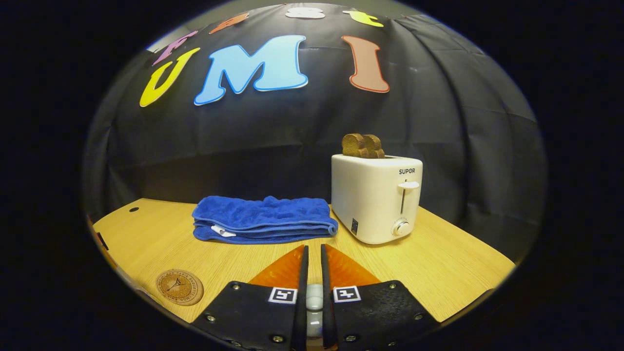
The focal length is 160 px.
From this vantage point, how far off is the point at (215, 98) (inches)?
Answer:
It's 12.6 in away.
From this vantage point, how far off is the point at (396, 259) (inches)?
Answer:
It's 7.3 in away.
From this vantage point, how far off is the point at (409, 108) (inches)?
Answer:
It's 16.4 in away.
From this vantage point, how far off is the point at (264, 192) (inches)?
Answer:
It's 16.2 in away.
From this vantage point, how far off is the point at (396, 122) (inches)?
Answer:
It's 16.7 in away.
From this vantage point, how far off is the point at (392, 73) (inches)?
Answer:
It's 15.3 in away.
